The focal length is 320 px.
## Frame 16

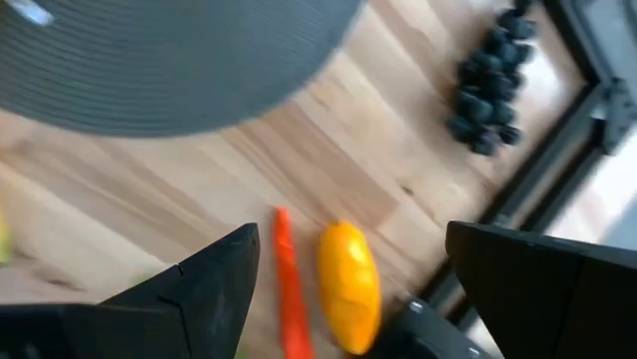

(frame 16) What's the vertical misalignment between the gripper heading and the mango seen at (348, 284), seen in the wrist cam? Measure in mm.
down: 115 mm
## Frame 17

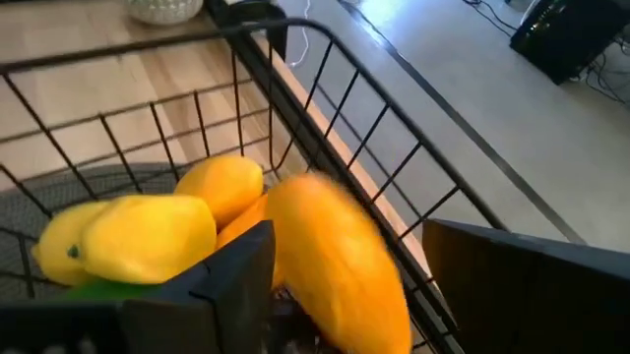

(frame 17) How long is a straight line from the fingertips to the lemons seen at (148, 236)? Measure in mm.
105 mm
